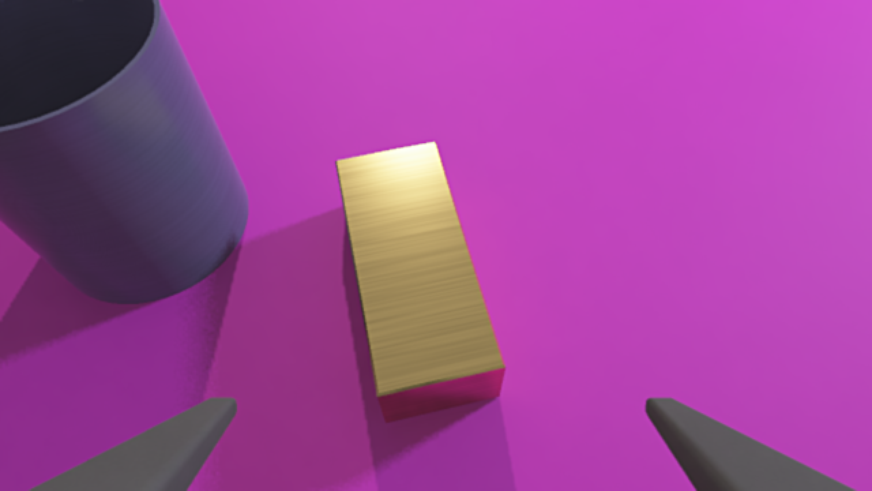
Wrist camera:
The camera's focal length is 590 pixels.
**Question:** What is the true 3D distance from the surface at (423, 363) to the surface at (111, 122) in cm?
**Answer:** 12.0

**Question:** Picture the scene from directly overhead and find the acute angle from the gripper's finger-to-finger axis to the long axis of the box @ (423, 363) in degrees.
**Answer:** 77

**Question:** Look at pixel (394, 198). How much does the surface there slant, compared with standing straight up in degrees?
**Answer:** 90

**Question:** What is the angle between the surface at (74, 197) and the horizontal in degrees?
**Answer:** 90

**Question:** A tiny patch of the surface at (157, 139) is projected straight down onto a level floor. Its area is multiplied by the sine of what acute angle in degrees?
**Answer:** 0

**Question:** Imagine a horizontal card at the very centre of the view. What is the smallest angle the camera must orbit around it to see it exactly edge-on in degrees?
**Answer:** 57

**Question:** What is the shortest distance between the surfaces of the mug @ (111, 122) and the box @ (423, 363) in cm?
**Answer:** 4.4

